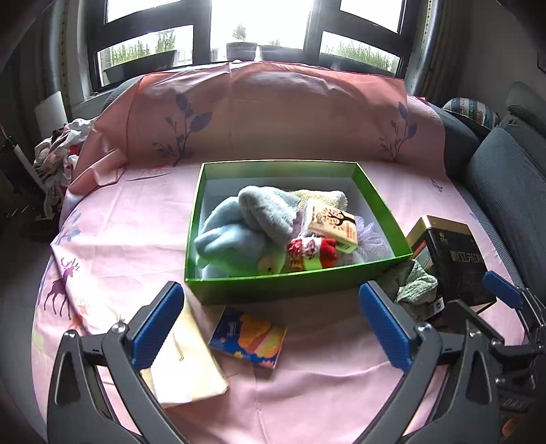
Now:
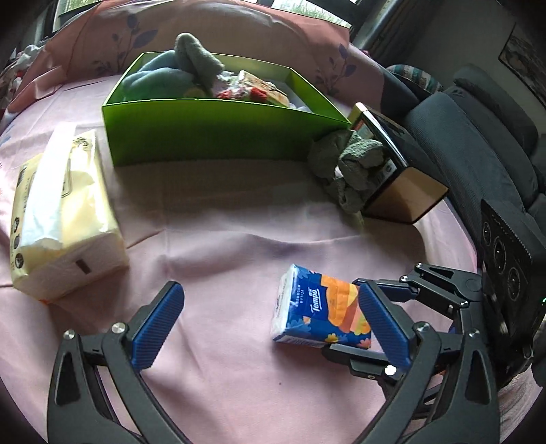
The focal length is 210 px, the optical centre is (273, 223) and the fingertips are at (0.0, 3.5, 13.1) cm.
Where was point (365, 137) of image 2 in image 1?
[425, 265]
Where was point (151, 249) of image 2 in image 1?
[243, 382]
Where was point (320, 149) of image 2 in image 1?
[382, 286]
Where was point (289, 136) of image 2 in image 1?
[357, 278]
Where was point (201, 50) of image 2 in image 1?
[267, 213]
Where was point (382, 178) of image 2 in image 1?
[432, 312]
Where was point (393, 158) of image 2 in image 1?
[444, 297]
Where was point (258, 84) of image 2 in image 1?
[327, 220]
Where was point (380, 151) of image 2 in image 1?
[434, 290]
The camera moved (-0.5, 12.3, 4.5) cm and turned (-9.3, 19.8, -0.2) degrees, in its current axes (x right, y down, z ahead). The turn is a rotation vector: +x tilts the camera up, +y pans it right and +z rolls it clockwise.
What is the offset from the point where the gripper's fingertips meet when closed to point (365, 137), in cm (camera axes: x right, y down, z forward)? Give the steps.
In image 1: (425, 265)
Lens distortion: too large to triangulate
Depth by eye ≈ 23.6 cm
Right of the camera ≈ 11.9 cm
Down from the camera ≈ -11.2 cm
Offset = (right, down, depth) − fingertips = (11.9, -11.2, 23.6) − (0.0, 3.5, 13.1) = (11.9, -14.7, 10.5) cm
Would the fingertips close on that exact spot? no
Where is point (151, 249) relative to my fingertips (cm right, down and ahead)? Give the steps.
In image 1: (243, 382)
Lens distortion: too large to triangulate
Depth by eye ≈ 13.5 cm
Right of the camera ≈ -9.0 cm
Down from the camera ≈ 1.9 cm
Offset = (right, down, depth) − fingertips = (-9.0, 1.9, 13.5) − (0.0, 3.5, 13.1) = (-9.0, -1.6, 0.4) cm
Would the fingertips close on that exact spot? no
